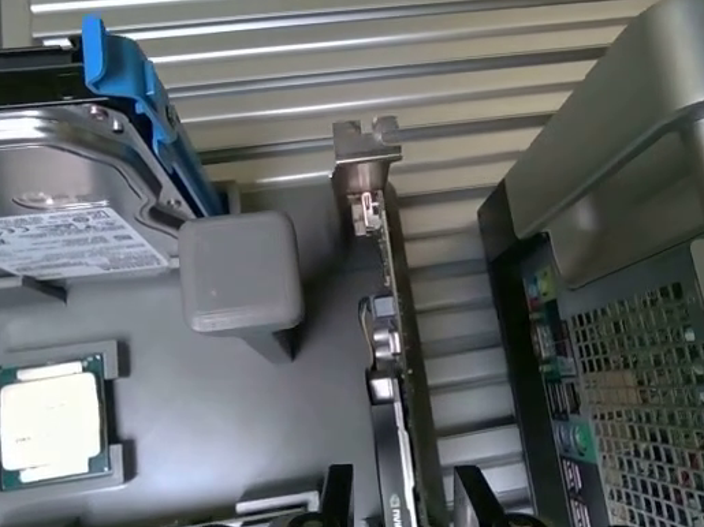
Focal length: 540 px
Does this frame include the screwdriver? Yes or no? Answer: no
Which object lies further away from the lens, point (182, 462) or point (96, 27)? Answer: point (182, 462)
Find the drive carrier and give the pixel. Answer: (119, 71)
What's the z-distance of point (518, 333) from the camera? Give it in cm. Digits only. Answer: 26.2
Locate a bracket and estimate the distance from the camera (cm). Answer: (371, 153), 15.5 cm
